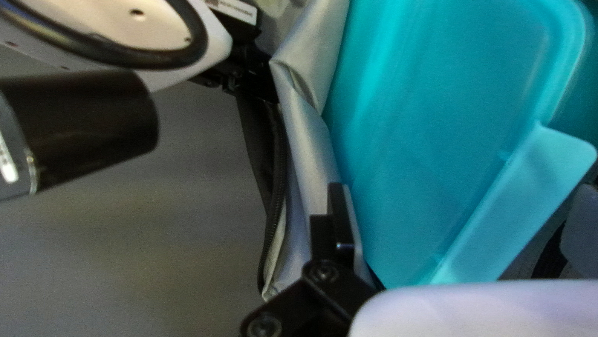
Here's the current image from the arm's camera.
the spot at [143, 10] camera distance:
6 in
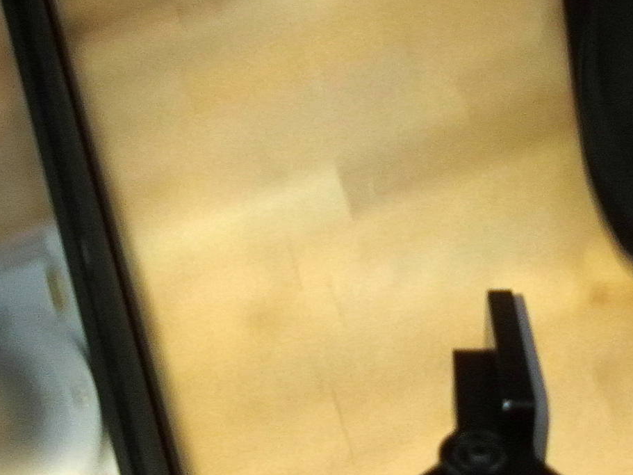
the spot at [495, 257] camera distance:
14 in
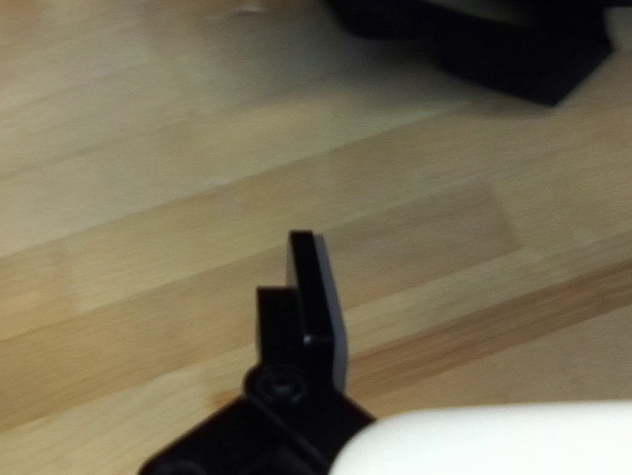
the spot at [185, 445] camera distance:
4 in
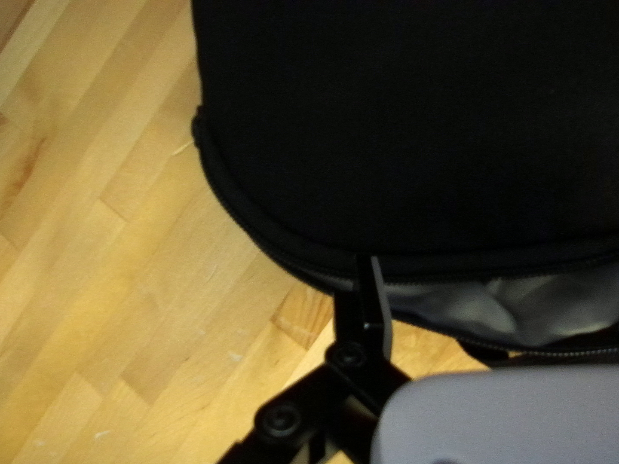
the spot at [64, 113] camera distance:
12 in
